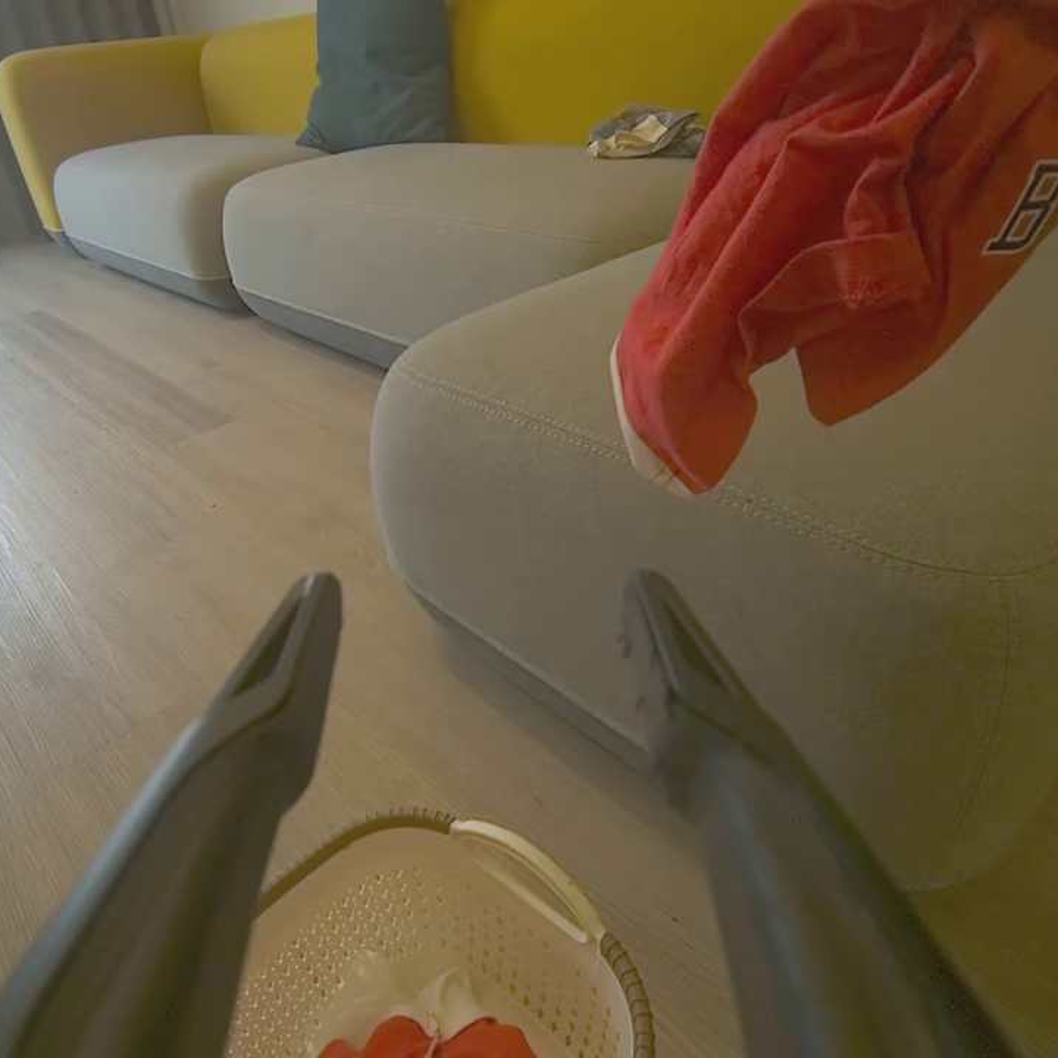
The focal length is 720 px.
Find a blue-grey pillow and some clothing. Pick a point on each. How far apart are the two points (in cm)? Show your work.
Blue-grey pillow: at (385, 83), depth: about 162.4 cm
Clothing: at (914, 130), depth: about 18.4 cm
Difference in the image plane: about 94.9 cm
Depth difference = 162.4 - 18.4 = 144.0 cm
Total distance = sqrt(difference in the image plane^2 + depth difference^2) = sqrt(94.9^2 + 144.0^2) = 172.5 cm
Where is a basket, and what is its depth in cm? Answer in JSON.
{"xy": [425, 886], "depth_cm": 48.6}
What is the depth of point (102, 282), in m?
2.225
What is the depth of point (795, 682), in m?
0.406
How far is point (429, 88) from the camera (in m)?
1.602
